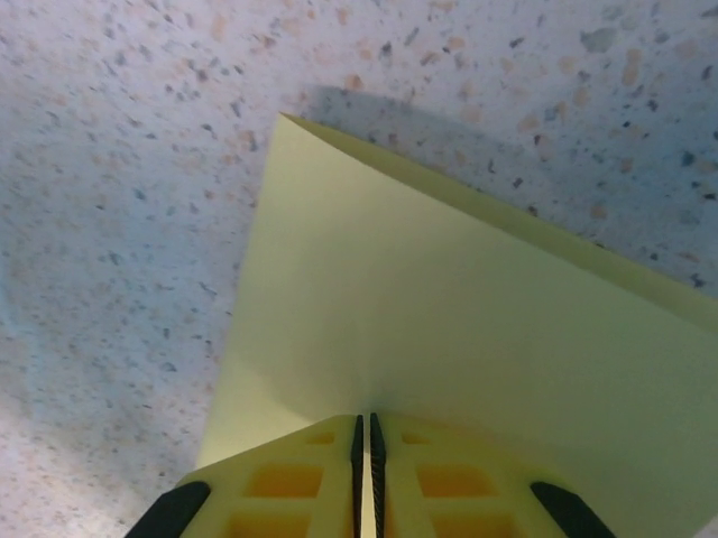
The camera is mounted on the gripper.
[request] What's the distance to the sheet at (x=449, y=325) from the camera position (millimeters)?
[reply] 74mm
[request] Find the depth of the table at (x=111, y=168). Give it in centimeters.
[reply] 13cm
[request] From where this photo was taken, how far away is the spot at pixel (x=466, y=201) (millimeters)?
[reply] 75mm
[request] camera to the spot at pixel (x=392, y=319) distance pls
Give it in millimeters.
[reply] 79mm
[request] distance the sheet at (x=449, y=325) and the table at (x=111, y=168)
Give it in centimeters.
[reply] 11cm
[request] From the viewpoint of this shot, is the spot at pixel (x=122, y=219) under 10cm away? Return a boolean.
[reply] False
